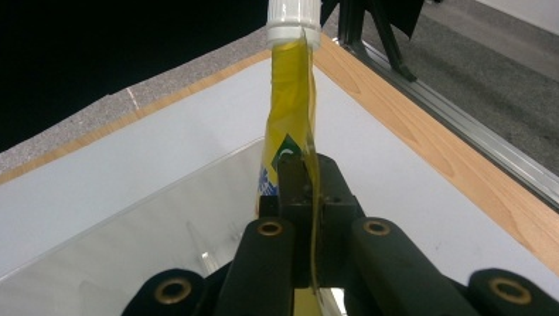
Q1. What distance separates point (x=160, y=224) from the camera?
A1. 21.0cm

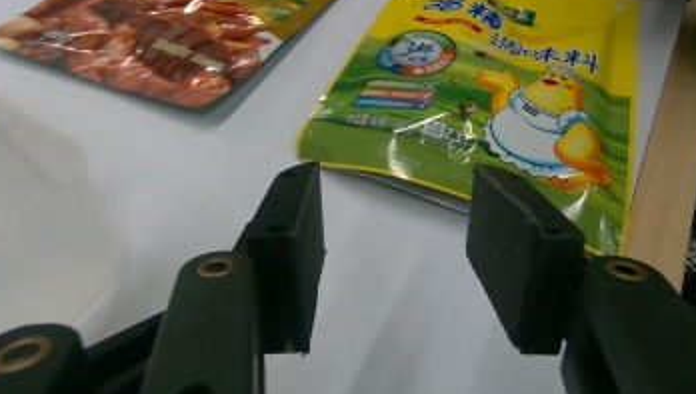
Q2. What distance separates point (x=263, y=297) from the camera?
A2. 8.2cm

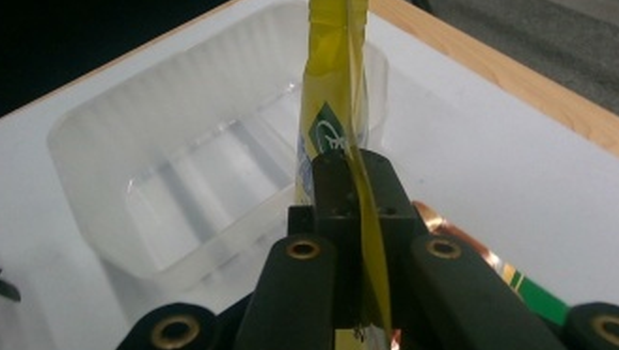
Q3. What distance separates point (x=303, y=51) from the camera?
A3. 40.1cm

